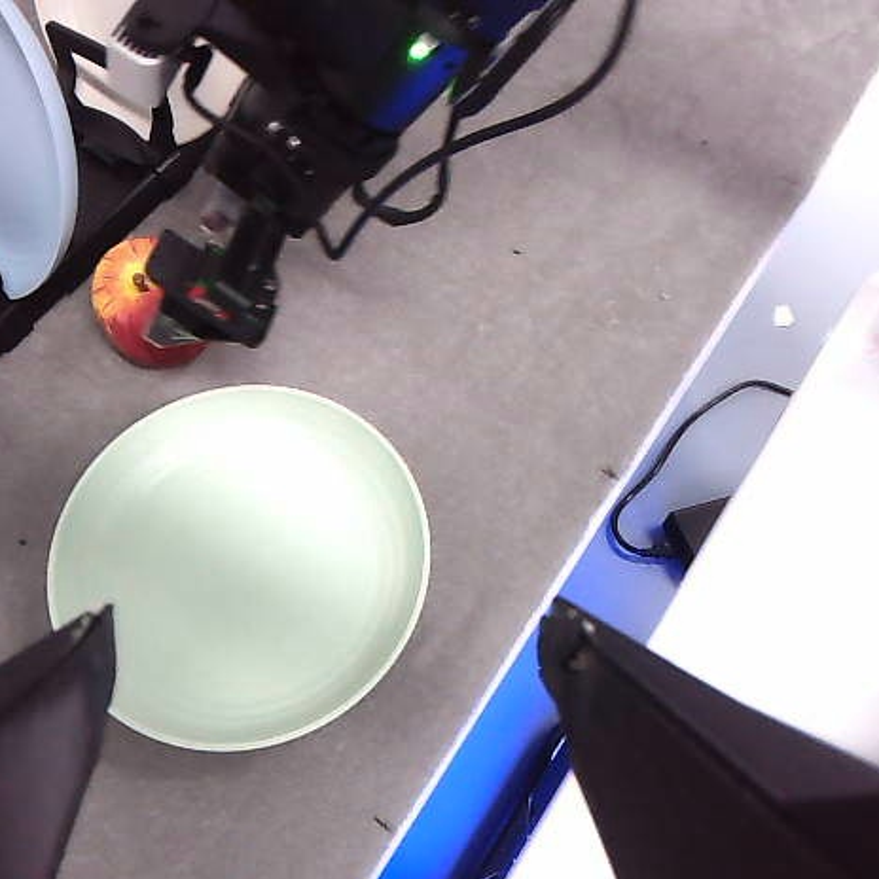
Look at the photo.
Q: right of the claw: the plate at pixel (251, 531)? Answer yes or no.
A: No.
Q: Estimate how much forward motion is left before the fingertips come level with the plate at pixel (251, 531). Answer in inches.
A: 12.4
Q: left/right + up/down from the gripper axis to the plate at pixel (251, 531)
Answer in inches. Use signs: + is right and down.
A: (-1.7, 5.2)
